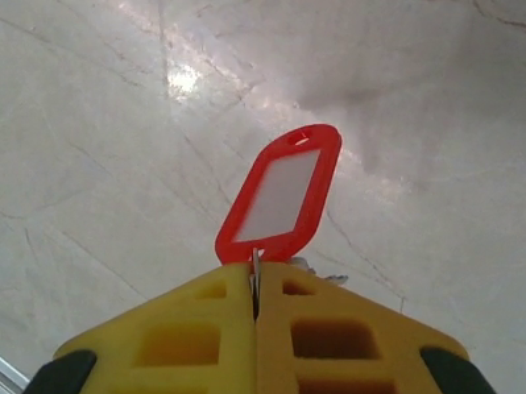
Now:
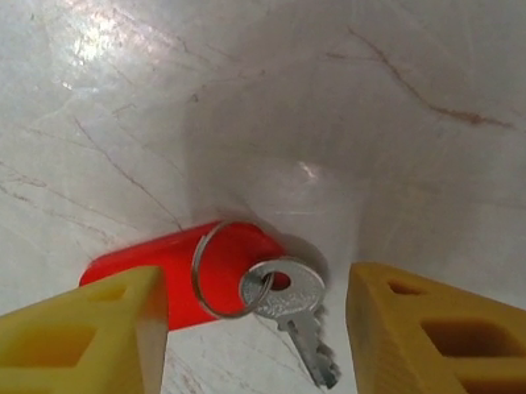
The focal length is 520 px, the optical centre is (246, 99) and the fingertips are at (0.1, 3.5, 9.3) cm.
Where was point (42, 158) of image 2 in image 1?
[150, 51]
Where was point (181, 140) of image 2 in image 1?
[240, 29]
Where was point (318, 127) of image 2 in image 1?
[329, 10]
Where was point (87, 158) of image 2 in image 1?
[179, 49]
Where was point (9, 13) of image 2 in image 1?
out of view
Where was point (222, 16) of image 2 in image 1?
out of view
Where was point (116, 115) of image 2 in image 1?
[199, 14]
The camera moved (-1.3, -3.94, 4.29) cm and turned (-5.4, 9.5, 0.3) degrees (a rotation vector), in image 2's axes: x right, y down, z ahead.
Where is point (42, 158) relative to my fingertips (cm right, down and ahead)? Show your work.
Same point in image 1: (150, 51)
Lens distortion: small
With the camera's turn undone = (150, 51) rotated by (5.4, -9.5, -0.3) degrees = (55, -2)
Parallax in y = -2 - 158 = -160 px
Pixels from centre = -2 - 99 = -101 px
Depth = (focal length * move down - pixels from centre * move ahead) / parallax = (520 * (-3.94) - (-101) * 4.29) / (-160) = (-2048.8 - (-433.29)) / (-160) = -1615.51 / (-160) = 10.1 cm
Right of the camera = (x - centre x) * depth / focal length = (42 - 246) * 10.1 / 520 = -4.0 cm
Down from the camera = (y - centre y) * depth / focal length = (158 - 99) * 10.1 / 520 = 1.1 cm
Offset = (right, down, depth) - fingertips = (-4.0, 1.1, 10.1) - (0.1, 3.5, 9.3) = (-4.1, -2.4, 0.8) cm
Between the fingers? no
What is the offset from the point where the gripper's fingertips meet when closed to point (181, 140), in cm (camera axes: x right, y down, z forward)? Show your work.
Same point in image 1: (240, 29)
Lens distortion: small
With the camera's turn undone = (240, 29) rotated by (5.4, -9.5, -0.3) degrees = (151, -23)
Parallax in y = -23 - 140 = -163 px
Pixels from centre = -23 - 99 = -122 px
Depth = (focal length * move down - pixels from centre * move ahead) / parallax = (520 * (-3.94) - (-122) * 4.29) / (-163) = (-2048.8 - (-523.38)) / (-163) = -1525.42 / (-163) = 9.4 cm
Right of the camera = (x - centre x) * depth / focal length = (181 - 246) * 9.4 / 520 = -1.2 cm
Down from the camera = (y - centre y) * depth / focal length = (140 - 99) * 9.4 / 520 = 0.7 cm
Offset = (right, down, depth) - fingertips = (-1.2, 0.7, 9.4) - (0.1, 3.5, 9.3) = (-1.3, -2.8, 0.1) cm
Between the fingers? no
